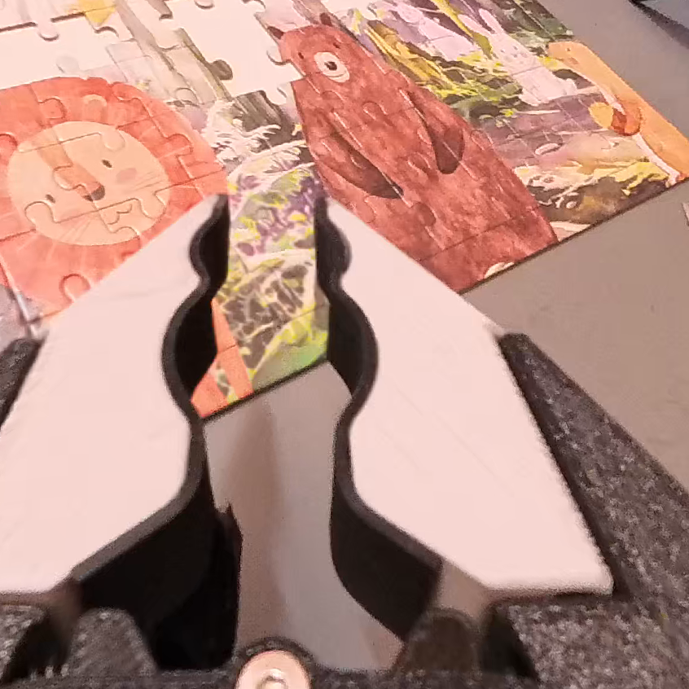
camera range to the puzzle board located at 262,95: 0.246 metres
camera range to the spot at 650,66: 0.328 metres
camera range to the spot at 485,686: 0.057 metres
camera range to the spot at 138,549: 0.067 metres
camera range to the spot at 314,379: 0.200 metres
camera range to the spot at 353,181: 0.239 metres
